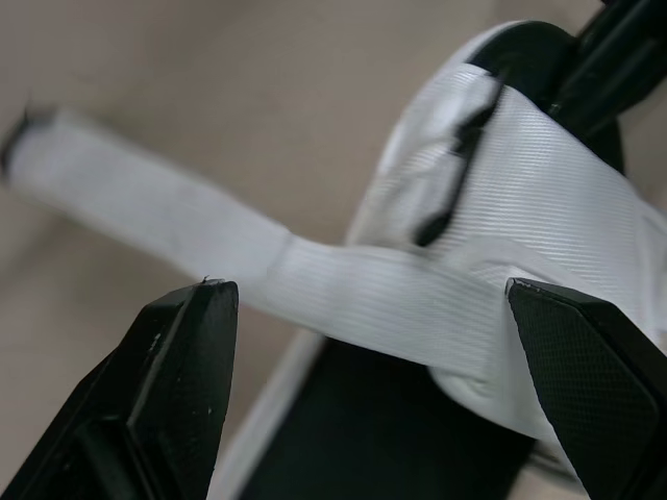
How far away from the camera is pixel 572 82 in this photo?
133 mm

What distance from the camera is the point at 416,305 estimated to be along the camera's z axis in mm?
105

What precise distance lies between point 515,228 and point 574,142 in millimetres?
39

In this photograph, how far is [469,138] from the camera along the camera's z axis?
128 millimetres

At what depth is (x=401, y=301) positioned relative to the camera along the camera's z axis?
4.16 inches

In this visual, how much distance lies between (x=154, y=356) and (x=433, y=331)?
0.068m

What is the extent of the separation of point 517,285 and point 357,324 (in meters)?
0.041

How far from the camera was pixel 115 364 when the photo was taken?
6.2 centimetres

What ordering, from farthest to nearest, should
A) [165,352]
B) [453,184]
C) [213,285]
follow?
[453,184]
[213,285]
[165,352]

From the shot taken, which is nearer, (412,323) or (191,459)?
(191,459)

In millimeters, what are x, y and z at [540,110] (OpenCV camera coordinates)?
(67, -46, 129)

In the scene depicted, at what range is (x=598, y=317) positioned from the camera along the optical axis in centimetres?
7.3

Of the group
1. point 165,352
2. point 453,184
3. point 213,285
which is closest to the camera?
point 165,352

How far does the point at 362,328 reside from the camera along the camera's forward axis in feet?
0.352

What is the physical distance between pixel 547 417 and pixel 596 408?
0.059 ft

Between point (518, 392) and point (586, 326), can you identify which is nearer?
point (586, 326)

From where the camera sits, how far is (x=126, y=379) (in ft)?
0.197

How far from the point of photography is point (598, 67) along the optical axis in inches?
5.21

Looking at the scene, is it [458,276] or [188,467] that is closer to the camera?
[188,467]

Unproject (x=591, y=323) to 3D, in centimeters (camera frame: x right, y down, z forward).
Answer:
(4.7, 1.3, 7.2)

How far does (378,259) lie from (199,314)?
5.2cm

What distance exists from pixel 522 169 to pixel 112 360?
0.117 metres

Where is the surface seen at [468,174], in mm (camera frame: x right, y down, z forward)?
(41, -24, 123)
